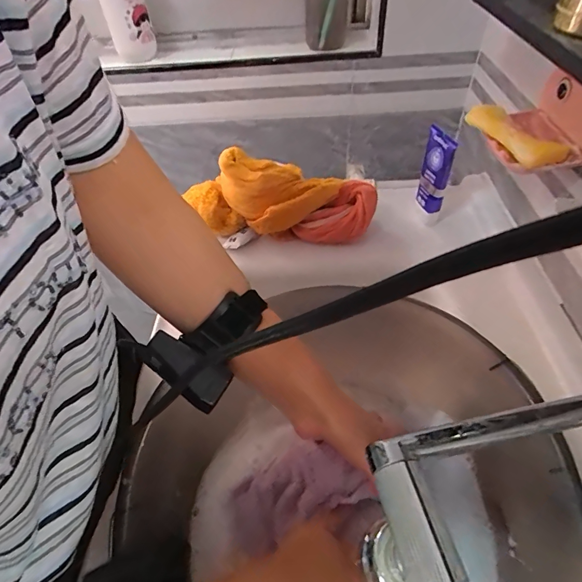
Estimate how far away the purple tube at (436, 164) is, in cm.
57.4
